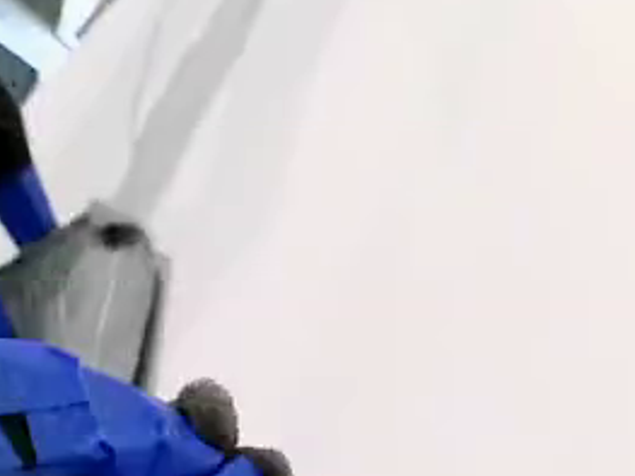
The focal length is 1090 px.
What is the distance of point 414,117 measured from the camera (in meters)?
0.351

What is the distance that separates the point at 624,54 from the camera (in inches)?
11.58

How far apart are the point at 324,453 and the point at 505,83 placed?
0.125m

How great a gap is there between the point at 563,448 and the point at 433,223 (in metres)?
0.099

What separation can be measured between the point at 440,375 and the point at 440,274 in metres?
0.036

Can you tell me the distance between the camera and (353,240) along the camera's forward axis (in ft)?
1.075

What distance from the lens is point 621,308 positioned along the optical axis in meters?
0.232

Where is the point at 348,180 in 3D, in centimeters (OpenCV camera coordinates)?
(1.0, -1.8, 35.4)

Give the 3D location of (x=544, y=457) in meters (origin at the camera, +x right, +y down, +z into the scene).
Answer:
(0.046, 0.045, 0.219)

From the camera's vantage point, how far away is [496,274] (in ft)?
0.883

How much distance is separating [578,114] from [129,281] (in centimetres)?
19.5

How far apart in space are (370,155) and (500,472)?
152 millimetres

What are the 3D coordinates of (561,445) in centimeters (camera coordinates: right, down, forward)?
(5.0, 4.2, 21.8)

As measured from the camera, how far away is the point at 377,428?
261 mm

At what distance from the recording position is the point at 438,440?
243mm

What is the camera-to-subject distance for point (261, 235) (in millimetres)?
373

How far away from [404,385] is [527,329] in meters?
0.035

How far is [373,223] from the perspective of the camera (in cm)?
32.6
